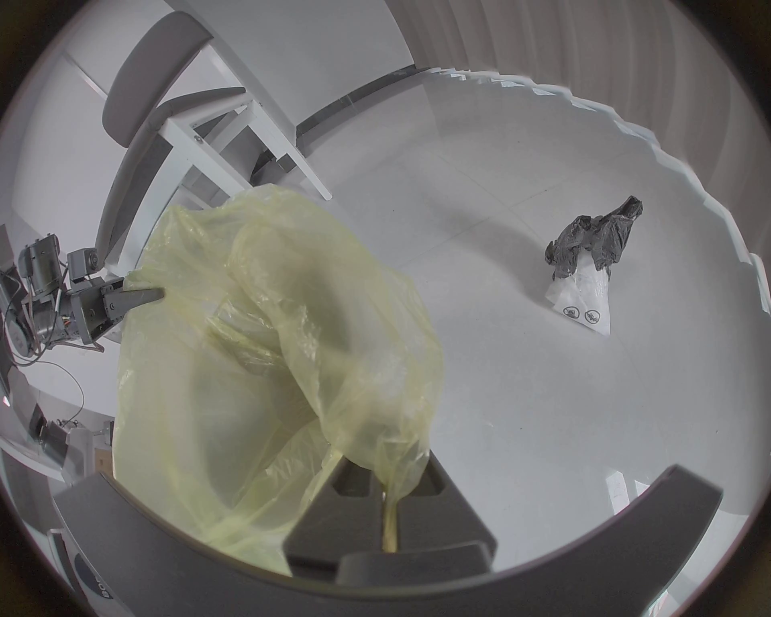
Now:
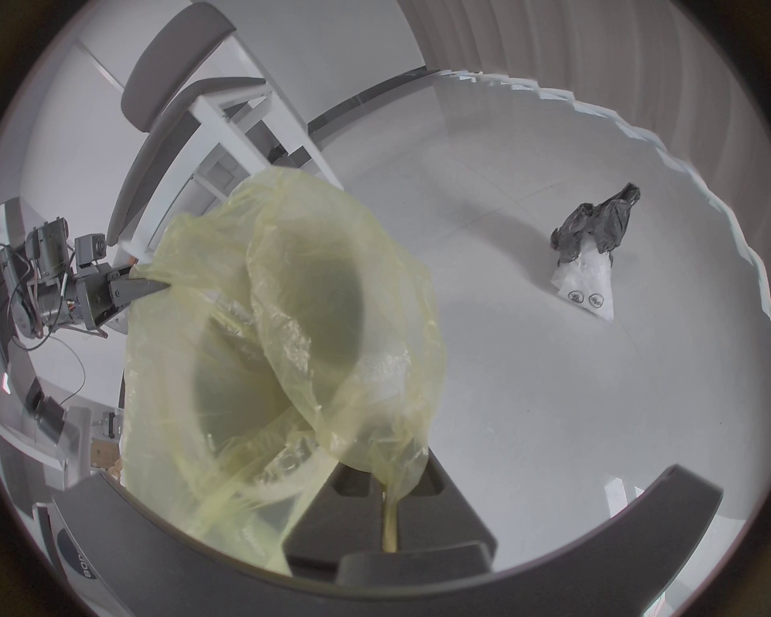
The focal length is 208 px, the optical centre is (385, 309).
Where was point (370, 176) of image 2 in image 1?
[359, 182]
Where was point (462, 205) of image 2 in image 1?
[453, 213]
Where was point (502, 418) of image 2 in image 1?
[495, 437]
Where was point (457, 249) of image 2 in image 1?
[448, 261]
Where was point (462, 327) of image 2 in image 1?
[454, 345]
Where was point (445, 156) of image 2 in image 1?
[435, 159]
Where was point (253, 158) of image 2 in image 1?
[230, 180]
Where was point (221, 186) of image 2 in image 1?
[207, 198]
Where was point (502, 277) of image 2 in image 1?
[496, 291]
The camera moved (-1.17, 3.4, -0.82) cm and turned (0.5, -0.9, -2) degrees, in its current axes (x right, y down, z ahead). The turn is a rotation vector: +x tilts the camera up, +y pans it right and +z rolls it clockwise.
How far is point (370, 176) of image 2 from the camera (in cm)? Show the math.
Same point in image 1: (359, 182)
Lens distortion: too large to triangulate
Depth ≈ 63.8 cm
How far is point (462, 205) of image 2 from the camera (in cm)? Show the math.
Same point in image 1: (453, 213)
Lens distortion: too large to triangulate
Depth ≈ 42.8 cm
